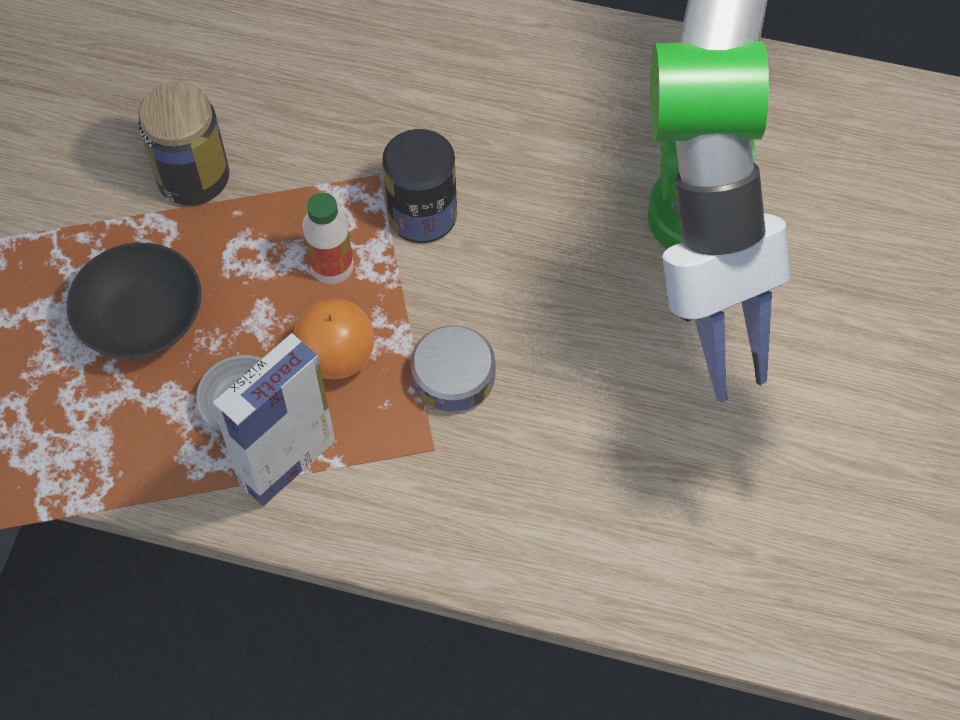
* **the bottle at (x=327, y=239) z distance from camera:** 1.67 metres
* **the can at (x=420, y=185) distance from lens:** 1.67 metres
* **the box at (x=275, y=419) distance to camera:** 1.52 metres
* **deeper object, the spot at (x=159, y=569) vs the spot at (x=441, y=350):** the spot at (x=159, y=569)
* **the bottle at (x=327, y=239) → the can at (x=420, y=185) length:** 0.11 metres
